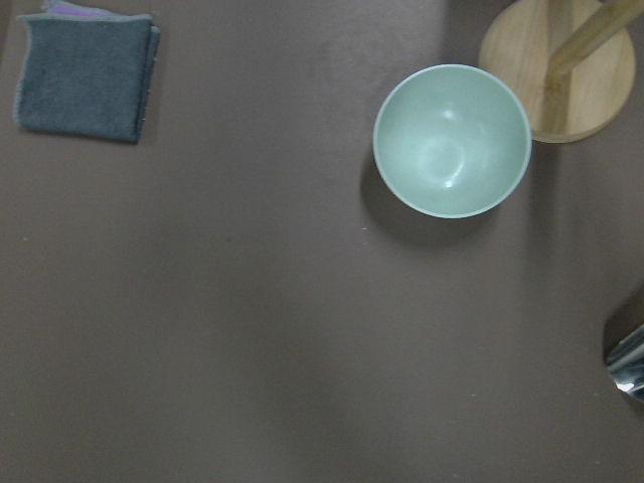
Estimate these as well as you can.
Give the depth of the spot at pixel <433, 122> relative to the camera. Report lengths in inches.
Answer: 17.4 inches
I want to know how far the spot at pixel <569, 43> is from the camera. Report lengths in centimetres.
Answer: 40.7 centimetres
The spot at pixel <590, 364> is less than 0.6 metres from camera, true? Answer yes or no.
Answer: yes
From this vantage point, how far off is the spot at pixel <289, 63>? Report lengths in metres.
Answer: 0.465 metres
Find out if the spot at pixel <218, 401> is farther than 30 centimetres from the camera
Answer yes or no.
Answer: yes
